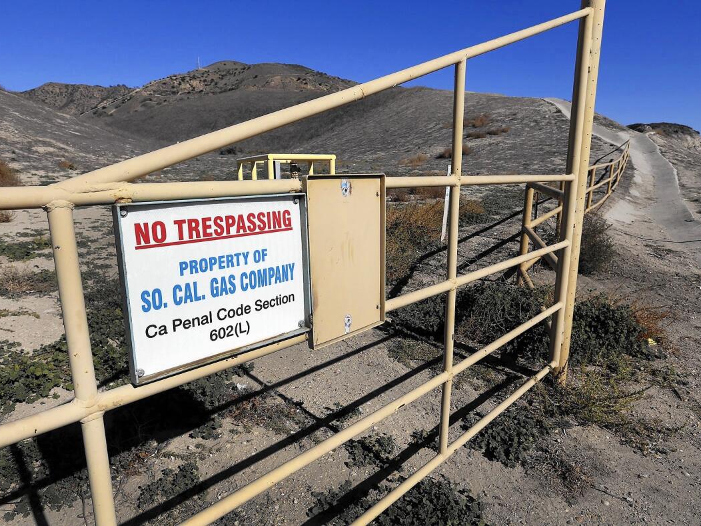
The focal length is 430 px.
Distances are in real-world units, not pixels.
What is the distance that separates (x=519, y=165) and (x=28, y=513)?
53.9 feet

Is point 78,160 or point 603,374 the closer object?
point 603,374

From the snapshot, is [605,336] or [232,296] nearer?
[232,296]

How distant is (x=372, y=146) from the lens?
29.4 metres

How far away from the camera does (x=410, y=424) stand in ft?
10.4

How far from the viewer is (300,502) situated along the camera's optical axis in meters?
2.48

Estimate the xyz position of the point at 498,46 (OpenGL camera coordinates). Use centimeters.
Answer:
(71, 104, -202)

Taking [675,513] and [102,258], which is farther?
[102,258]

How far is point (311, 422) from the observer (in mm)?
3228

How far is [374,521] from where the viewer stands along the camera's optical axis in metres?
2.33

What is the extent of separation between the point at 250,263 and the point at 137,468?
7.06 ft

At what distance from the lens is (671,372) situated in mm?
3641

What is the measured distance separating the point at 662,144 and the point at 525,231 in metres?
34.0

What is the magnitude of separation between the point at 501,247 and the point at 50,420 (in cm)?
683

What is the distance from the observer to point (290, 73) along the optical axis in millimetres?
77472

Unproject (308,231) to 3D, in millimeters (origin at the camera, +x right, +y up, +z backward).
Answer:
(-142, 108, -1476)

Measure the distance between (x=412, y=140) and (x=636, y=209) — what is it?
57.8 ft

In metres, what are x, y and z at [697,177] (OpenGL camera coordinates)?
(15.57, 3.83, -18.49)

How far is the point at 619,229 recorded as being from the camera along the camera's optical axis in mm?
9304

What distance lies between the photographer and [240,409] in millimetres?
3362

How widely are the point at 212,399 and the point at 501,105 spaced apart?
35482 mm

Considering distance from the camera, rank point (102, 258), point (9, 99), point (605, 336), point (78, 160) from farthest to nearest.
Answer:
point (9, 99) > point (78, 160) > point (102, 258) > point (605, 336)

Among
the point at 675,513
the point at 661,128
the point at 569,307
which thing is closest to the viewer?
the point at 675,513
